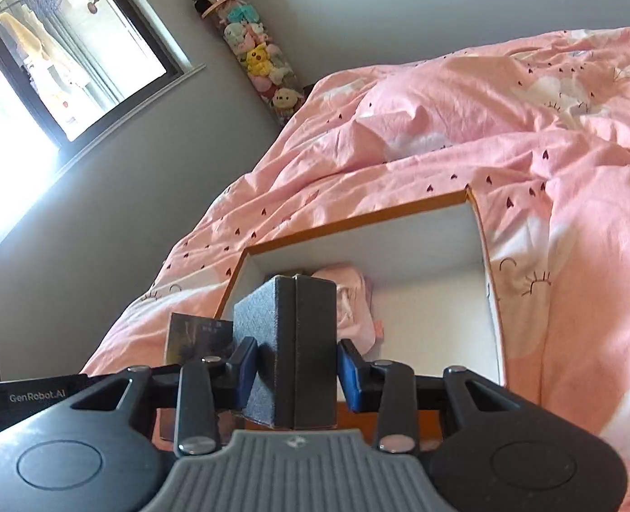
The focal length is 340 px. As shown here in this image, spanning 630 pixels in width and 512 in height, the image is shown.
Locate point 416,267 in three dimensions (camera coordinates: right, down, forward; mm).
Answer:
(131, 14, 426)

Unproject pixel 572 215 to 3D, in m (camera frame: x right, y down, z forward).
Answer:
(0.285, -0.046, 0.294)

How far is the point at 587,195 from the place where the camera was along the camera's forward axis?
284 millimetres

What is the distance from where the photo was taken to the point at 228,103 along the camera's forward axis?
195.7cm

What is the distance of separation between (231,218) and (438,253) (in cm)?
46.2

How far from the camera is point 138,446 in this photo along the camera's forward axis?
50 mm

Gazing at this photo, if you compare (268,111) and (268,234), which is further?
(268,111)

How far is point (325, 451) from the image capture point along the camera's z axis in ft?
0.177

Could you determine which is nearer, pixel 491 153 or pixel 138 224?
pixel 491 153

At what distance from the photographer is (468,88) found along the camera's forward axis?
1.786ft

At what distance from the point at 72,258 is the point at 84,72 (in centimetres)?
172.3

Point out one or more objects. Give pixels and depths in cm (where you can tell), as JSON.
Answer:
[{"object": "window", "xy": [33, 51]}, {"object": "dark grey box", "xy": [286, 346], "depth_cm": 11.4}]

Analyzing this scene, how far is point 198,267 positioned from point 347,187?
0.324 meters

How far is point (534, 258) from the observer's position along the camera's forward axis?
35.0 cm

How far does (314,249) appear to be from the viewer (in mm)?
436

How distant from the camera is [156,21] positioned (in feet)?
5.035

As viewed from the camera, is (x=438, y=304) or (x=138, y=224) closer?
(x=438, y=304)

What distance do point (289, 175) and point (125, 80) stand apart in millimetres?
2179
